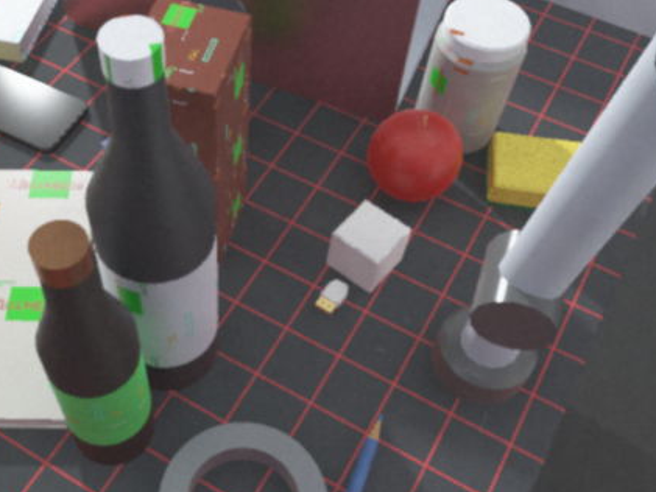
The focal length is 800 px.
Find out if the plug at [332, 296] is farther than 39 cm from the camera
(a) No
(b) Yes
b
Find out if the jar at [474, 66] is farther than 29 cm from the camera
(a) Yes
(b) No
a
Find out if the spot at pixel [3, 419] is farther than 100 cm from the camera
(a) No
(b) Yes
a
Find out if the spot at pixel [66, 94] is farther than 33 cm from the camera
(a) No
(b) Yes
b
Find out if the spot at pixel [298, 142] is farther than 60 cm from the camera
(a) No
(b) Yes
b
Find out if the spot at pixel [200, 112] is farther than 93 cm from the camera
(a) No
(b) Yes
a
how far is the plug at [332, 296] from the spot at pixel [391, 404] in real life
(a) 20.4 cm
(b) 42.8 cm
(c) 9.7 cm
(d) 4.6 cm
c
